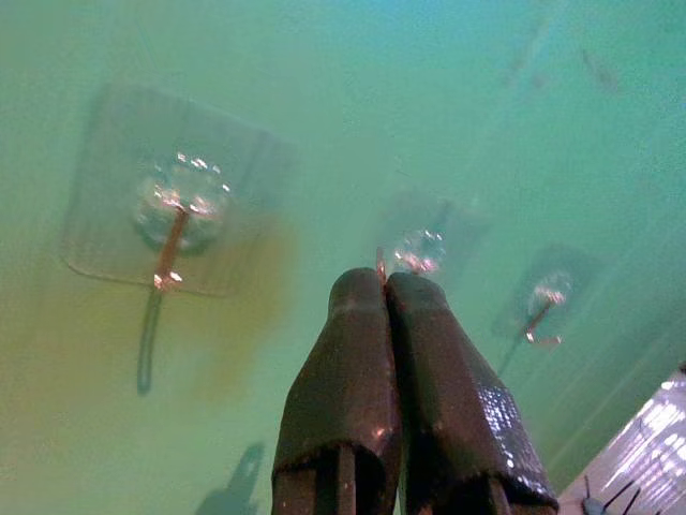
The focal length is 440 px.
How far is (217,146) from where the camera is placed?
0.408 feet

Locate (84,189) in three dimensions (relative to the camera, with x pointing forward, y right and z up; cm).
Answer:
(11.7, -7.1, 1.9)

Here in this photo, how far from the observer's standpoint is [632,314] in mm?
284

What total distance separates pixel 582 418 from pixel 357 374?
0.355 m

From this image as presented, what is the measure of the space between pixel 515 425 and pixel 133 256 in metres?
0.116

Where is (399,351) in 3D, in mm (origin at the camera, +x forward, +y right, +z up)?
(72, 9, -15)

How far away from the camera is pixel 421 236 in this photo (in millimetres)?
174

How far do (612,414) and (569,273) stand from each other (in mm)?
215

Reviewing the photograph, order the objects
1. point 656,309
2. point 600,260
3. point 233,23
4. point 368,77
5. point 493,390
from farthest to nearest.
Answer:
point 656,309, point 600,260, point 368,77, point 233,23, point 493,390

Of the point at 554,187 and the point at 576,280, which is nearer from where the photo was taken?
the point at 554,187

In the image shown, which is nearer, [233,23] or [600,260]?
[233,23]

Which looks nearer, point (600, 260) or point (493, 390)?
point (493, 390)

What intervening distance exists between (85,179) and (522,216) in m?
0.167

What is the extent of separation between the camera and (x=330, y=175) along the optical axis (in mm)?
144

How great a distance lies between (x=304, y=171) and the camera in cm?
14.0

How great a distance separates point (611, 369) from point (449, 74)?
27.8cm

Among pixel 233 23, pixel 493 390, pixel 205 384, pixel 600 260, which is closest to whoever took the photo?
pixel 493 390

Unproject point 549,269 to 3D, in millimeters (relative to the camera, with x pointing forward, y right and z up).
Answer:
(221, 104, -5)

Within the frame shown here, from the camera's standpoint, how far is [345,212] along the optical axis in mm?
154

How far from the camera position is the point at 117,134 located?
0.113 metres

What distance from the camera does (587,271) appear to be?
23.6 centimetres

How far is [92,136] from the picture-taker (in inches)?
4.37

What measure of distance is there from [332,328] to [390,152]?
9.1 cm
